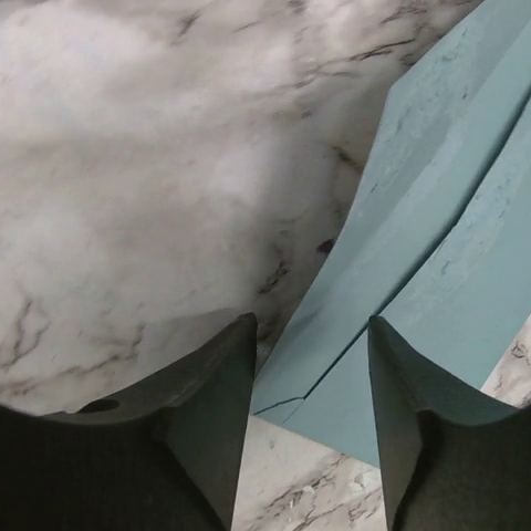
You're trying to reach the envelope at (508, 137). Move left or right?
right
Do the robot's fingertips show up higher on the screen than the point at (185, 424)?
yes
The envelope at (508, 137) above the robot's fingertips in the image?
yes
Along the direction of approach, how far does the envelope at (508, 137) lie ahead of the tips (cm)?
8.3
